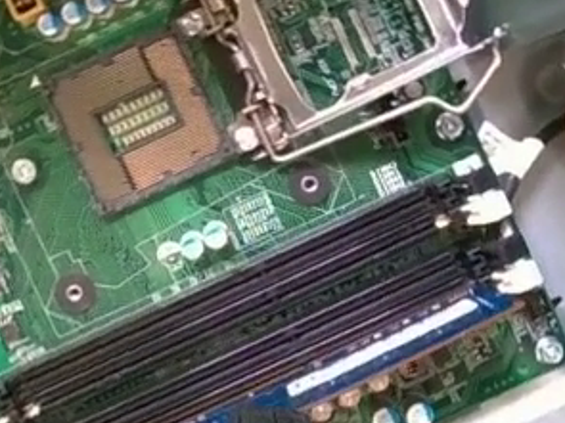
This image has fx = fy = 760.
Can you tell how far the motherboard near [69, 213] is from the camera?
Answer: approximately 0.22 meters
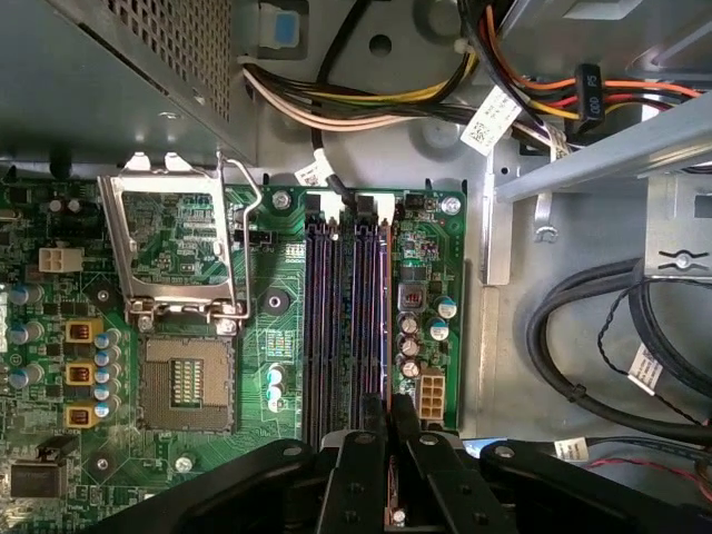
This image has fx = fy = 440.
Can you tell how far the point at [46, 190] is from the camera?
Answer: approximately 0.19 meters
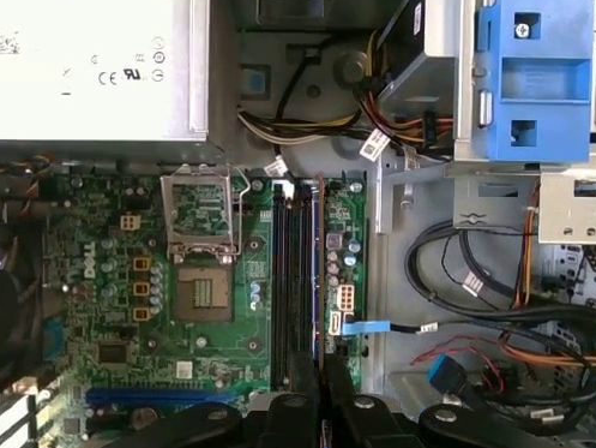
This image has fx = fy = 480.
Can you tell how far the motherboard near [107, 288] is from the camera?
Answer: approximately 0.34 meters
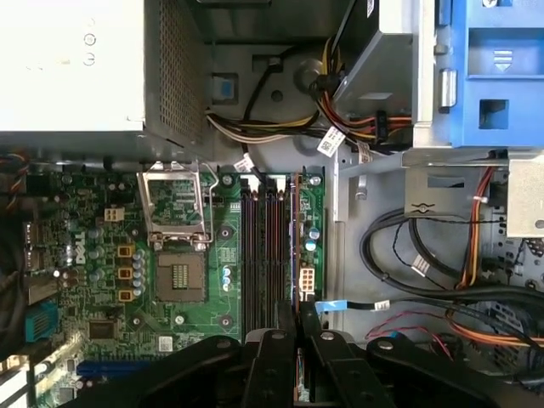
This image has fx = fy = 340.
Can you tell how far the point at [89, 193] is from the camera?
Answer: approximately 0.28 meters
